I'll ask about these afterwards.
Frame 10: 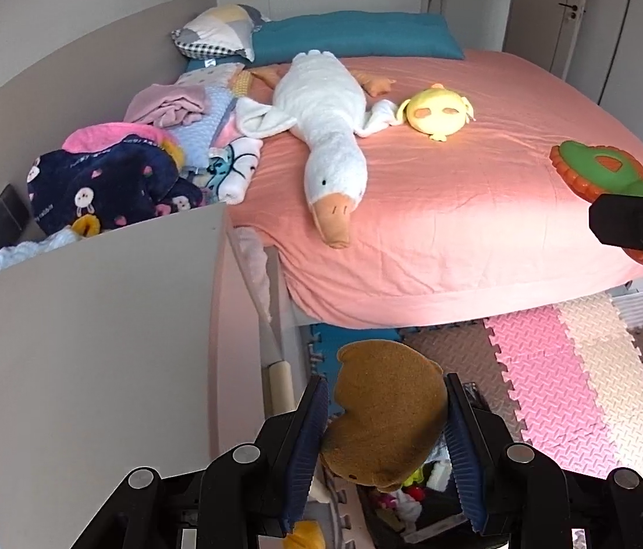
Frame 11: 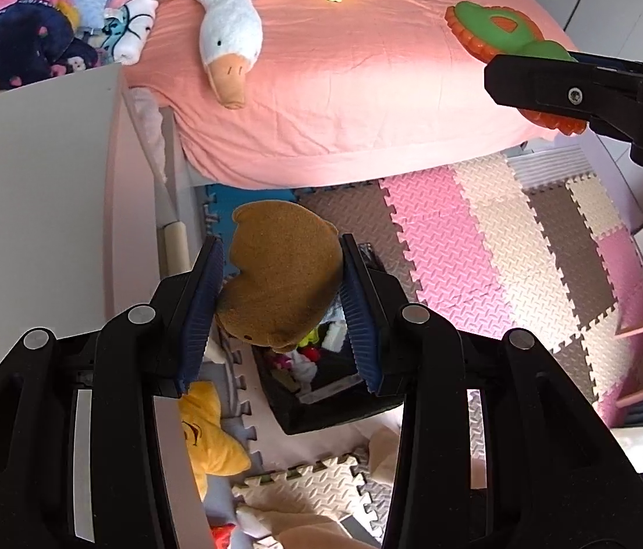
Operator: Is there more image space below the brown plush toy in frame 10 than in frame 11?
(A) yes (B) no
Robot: B
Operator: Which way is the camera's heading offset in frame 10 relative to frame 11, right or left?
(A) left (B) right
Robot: A
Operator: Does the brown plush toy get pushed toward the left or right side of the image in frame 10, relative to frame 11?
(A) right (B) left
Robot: A
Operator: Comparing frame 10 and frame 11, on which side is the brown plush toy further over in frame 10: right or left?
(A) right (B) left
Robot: A
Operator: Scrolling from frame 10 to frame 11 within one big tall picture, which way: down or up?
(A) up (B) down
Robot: B
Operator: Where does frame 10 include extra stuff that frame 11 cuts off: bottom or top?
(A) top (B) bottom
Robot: A
